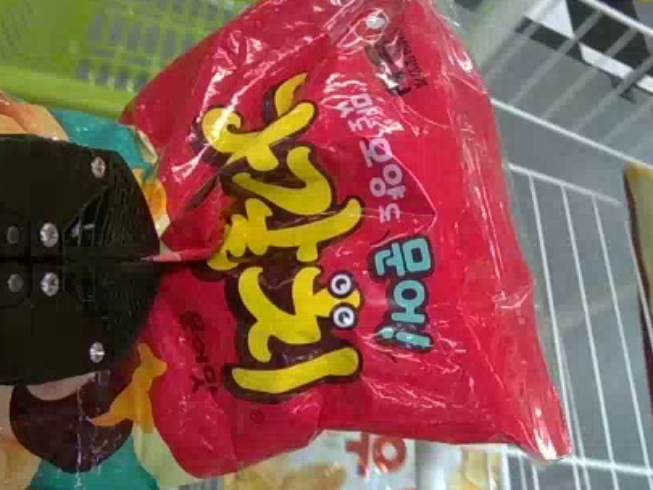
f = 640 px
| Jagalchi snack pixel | [352, 195] |
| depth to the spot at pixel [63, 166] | 5 inches |
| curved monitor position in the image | can't see any curved monitor |
